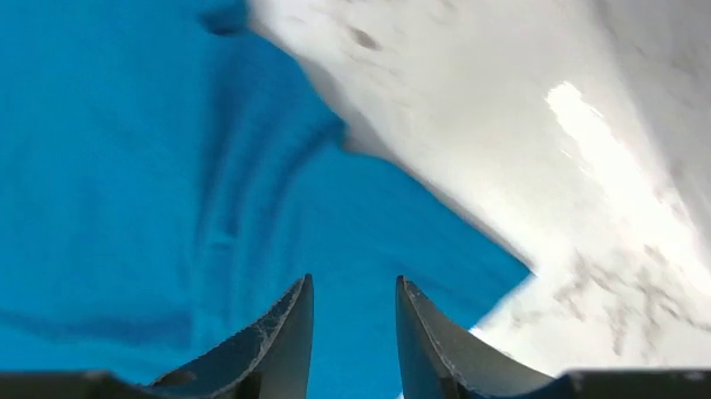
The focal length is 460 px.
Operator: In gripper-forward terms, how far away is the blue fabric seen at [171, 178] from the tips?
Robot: Approx. 0.096 metres.
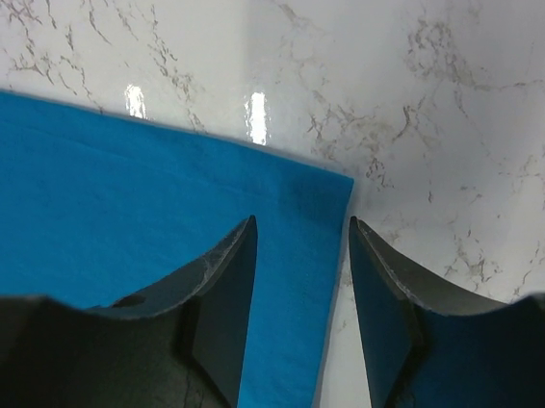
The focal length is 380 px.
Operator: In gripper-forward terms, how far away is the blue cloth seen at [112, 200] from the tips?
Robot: Approx. 0.035 metres.
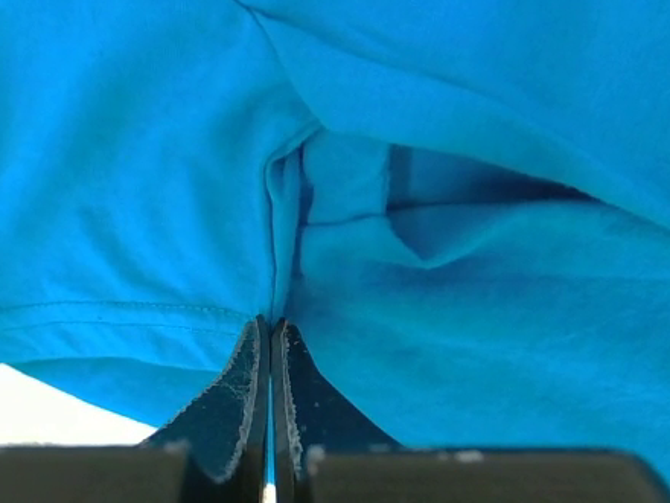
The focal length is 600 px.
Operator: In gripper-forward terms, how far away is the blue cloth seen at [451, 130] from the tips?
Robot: Approx. 0.012 metres.
